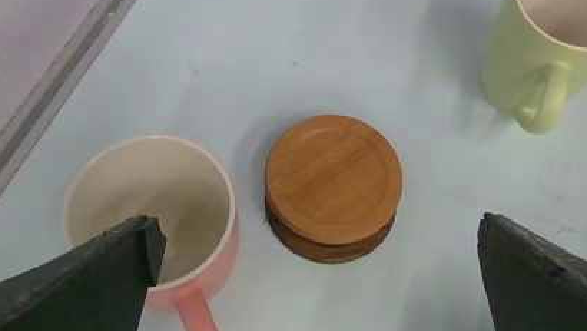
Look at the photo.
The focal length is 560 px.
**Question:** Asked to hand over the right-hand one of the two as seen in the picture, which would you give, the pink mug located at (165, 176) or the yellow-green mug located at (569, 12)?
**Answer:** the yellow-green mug

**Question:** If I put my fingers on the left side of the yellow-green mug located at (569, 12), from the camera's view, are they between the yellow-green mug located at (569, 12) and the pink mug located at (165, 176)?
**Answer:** yes

